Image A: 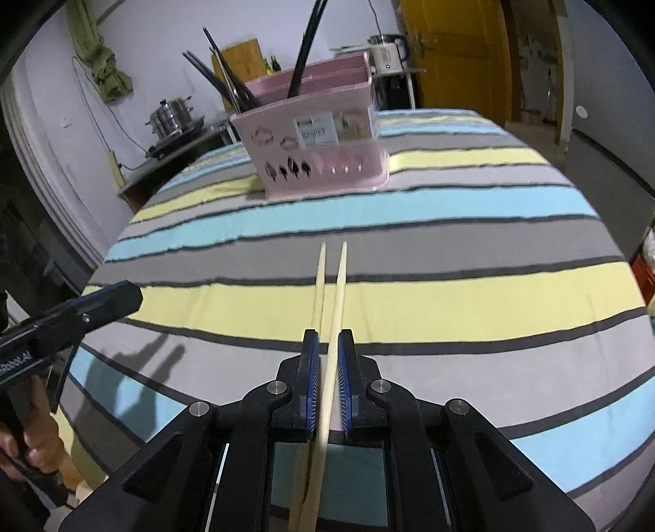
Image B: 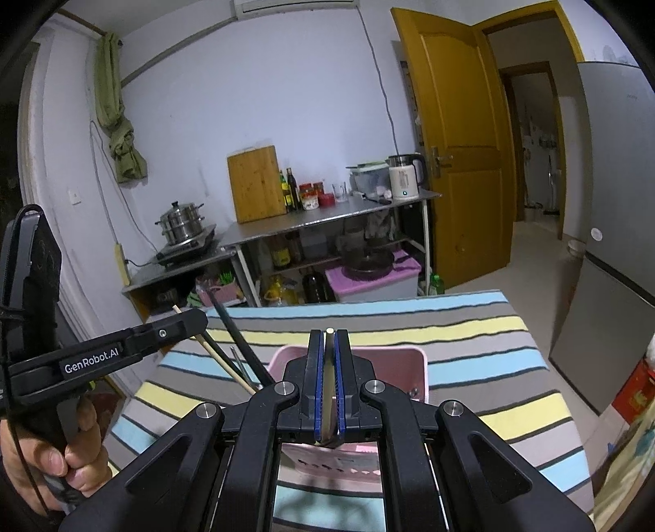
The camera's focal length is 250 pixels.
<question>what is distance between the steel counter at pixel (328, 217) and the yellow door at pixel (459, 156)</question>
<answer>Measured point to point, the steel counter at pixel (328, 217) and the yellow door at pixel (459, 156) are 0.919 m apart.</answer>
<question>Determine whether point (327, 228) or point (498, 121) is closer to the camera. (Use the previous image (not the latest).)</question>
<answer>Of point (327, 228) and point (498, 121), the camera is closer to point (327, 228).</answer>
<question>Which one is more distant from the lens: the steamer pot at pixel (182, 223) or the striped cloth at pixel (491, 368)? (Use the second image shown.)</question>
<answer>Of the steamer pot at pixel (182, 223) and the striped cloth at pixel (491, 368), the camera is farther from the steamer pot.</answer>
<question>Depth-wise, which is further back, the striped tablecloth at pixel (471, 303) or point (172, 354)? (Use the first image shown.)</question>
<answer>Seen from the camera, of the striped tablecloth at pixel (471, 303) and point (172, 354) the further one is point (172, 354).</answer>
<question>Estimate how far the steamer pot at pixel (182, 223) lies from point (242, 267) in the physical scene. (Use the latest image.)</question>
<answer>The vector from point (242, 267) to the steamer pot at pixel (182, 223) has a length of 0.424 m.</answer>
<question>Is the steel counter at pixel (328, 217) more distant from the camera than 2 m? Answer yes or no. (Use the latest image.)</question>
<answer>no</answer>
